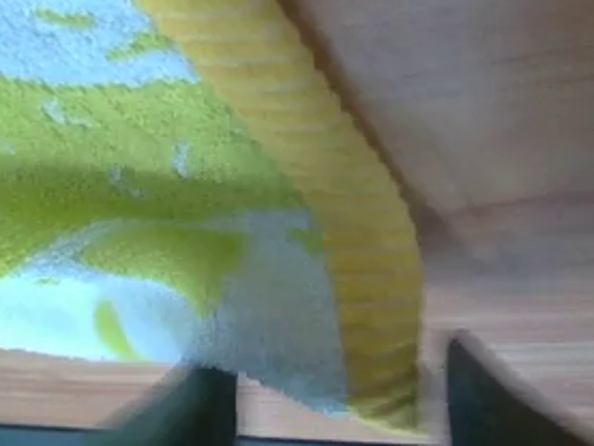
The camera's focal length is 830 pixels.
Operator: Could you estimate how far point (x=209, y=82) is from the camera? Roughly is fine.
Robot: 9 cm
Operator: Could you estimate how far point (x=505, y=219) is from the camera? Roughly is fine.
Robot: 12 cm
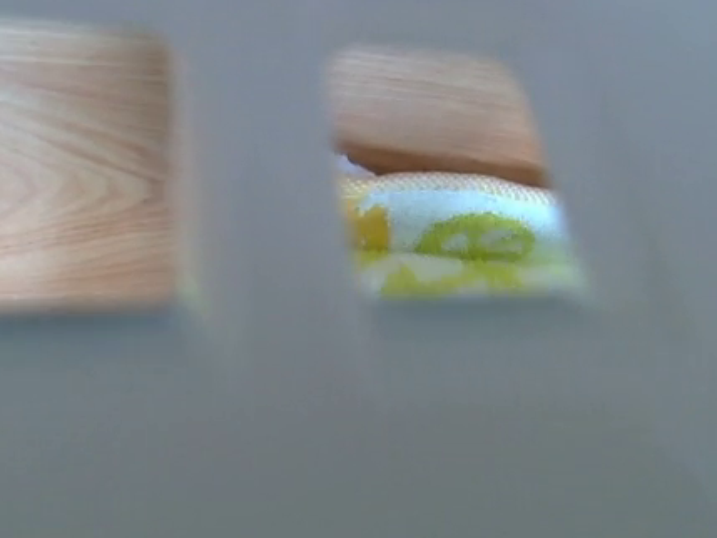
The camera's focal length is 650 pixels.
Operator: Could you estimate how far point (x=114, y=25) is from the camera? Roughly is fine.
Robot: 11 cm
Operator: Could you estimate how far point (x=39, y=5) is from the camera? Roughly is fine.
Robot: 10 cm
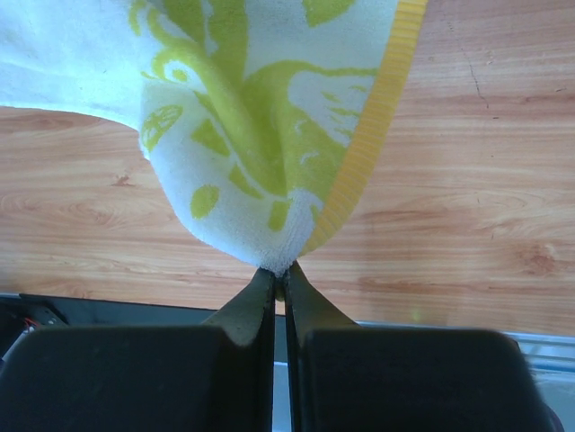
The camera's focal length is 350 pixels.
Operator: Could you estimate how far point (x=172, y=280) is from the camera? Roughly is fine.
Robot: 41 cm
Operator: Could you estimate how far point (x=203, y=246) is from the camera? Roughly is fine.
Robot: 35 cm
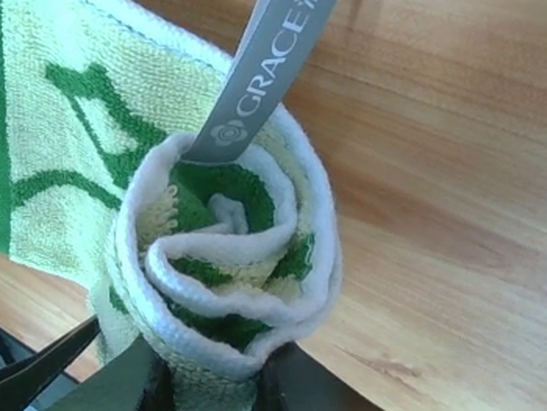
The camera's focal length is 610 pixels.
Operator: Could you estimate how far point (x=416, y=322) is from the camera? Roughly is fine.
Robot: 17 cm
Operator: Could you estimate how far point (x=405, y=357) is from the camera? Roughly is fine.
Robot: 18 cm
